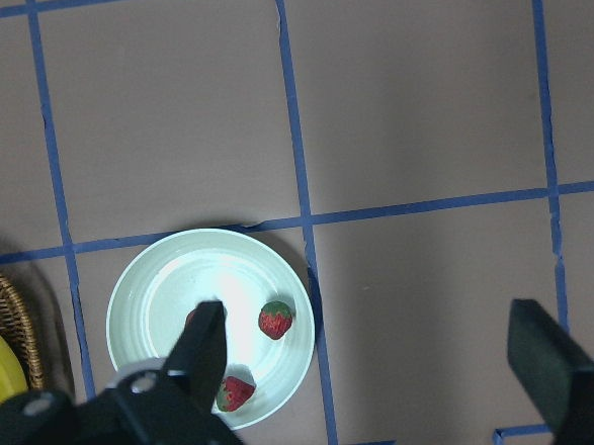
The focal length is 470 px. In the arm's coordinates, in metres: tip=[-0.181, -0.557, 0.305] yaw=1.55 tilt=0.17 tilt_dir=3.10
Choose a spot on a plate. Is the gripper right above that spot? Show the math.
Plate: at (192, 267)
Where the gripper would land: (350, 229)
Gap right in the image: about -0.153 m
Gap up in the image: about -0.035 m
Image right, in the arm's axes = (cos(yaw), sin(yaw)) = (cos(1.55), sin(1.55)) = (0.021, 1.000)
Image up, in the arm's axes = (-sin(yaw), cos(yaw)) = (-1.000, 0.021)
Move = gap right * image right + gap up * image up = -0.153 * (0.021, 1.000) + (-0.035) * (-1.000, 0.021) = (0.032, -0.154) m
New position = tip + move = (-0.181, -0.557) + (0.032, -0.154) = (-0.149, -0.711) m
Length of the move = sqrt(0.032^2 + (-0.154)^2) = 0.157 m
Lined up (within 0.02 m)? 0.157 >= 0.02, so no
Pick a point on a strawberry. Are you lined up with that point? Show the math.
Strawberry: at (275, 318)
Where the gripper would land: (350, 229)
Gap right in the image: about -0.070 m
Gap up in the image: about -0.078 m
Image right, in the arm's axes = (cos(yaw), sin(yaw)) = (cos(1.55), sin(1.55)) = (0.021, 1.000)
Image up, in the arm's axes = (-sin(yaw), cos(yaw)) = (-1.000, 0.021)
Move = gap right * image right + gap up * image up = -0.070 * (0.021, 1.000) + (-0.078) * (-1.000, 0.021) = (0.077, -0.072) m
New position = tip + move = (-0.181, -0.557) + (0.077, -0.072) = (-0.104, -0.629) m
Length of the move = sqrt(0.077^2 + (-0.072)^2) = 0.105 m
Lined up (within 0.02 m)? 0.105 >= 0.02, so no
